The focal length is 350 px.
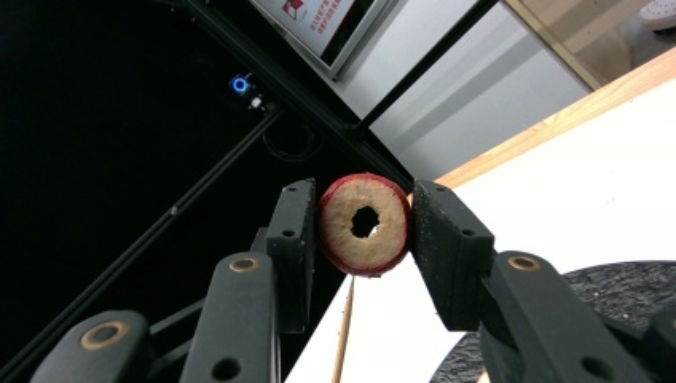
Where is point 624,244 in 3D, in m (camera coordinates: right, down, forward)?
(0.171, 0.032, 0.205)

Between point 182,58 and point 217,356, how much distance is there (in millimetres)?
1488

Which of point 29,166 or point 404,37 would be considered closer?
point 29,166

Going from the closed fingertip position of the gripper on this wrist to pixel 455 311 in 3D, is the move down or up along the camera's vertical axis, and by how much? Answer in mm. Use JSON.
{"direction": "down", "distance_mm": 21}

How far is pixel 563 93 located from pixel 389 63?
67.3cm

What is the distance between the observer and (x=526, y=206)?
309 mm

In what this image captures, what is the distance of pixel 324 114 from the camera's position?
1.401m

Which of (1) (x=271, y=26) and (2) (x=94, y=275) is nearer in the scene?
(2) (x=94, y=275)

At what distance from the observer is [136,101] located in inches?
46.84

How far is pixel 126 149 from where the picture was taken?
1134 millimetres

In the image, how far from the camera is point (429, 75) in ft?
4.797

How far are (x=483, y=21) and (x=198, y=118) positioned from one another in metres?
1.103

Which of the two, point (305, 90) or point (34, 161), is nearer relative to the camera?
point (34, 161)

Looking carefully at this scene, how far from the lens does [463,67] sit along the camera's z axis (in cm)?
137.8

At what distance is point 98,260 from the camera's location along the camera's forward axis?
101.1 cm

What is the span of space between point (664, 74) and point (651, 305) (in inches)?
9.69

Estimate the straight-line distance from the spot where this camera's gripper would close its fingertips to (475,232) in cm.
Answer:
4.4

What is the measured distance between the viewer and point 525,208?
310 mm

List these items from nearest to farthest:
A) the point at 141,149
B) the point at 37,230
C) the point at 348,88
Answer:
the point at 37,230
the point at 141,149
the point at 348,88

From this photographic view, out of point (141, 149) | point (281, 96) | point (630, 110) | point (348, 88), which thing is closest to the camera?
point (630, 110)

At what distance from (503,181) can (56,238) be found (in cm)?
116.9

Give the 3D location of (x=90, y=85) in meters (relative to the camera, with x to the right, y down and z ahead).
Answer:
(-0.813, -0.348, 1.131)

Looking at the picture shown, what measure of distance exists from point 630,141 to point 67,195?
4.204ft

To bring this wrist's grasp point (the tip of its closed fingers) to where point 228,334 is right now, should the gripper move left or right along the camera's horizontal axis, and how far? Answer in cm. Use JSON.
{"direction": "left", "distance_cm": 2.5}

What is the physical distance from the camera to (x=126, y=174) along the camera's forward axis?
1113 millimetres

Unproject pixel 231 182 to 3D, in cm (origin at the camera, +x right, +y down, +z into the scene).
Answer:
(-38.5, -3.0, 126.7)

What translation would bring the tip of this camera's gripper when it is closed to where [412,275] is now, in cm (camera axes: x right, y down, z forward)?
(7.8, 9.1, 28.8)
